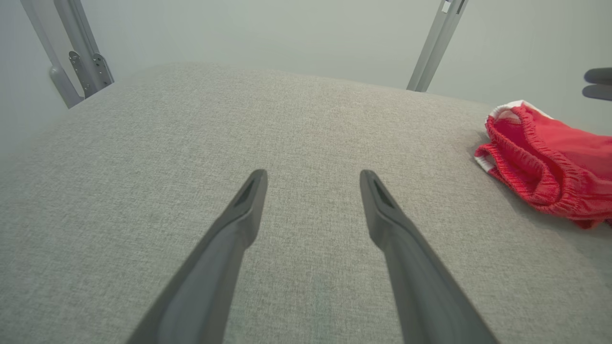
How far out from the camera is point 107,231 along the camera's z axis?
147 millimetres

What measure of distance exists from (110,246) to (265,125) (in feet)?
0.526

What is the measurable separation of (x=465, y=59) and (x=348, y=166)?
27.45 inches

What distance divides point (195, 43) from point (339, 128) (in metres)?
0.589

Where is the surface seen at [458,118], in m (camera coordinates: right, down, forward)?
(0.203, -0.063, 0.310)

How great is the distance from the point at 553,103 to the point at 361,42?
721 mm

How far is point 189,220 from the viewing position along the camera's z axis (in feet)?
0.520

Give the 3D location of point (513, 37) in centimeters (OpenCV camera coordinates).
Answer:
(56.9, -35.4, 61.8)

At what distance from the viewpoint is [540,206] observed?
18.8 cm

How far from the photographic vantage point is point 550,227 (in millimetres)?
187

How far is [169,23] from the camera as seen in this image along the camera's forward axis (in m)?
0.595

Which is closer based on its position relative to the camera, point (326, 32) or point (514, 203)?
point (514, 203)

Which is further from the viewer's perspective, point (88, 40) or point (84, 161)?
point (88, 40)

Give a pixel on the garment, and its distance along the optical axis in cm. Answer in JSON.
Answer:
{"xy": [550, 163], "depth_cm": 19.1}

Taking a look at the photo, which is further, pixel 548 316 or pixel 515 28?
pixel 515 28

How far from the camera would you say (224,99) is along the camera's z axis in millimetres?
277

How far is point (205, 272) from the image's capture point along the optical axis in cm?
6.4

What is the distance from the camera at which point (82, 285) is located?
124 millimetres
